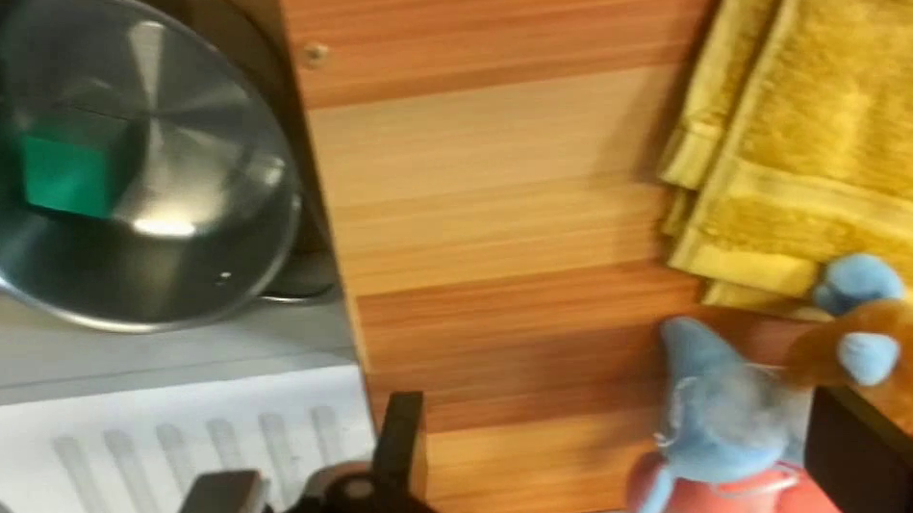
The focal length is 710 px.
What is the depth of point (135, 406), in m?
0.244
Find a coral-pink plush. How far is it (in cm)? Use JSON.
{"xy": [744, 505], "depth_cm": 23.9}
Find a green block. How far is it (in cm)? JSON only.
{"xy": [67, 172], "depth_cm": 26.9}
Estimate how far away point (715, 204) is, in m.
0.207
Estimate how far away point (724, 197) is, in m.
0.206
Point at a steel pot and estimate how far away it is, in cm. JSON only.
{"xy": [215, 115], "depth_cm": 25.9}
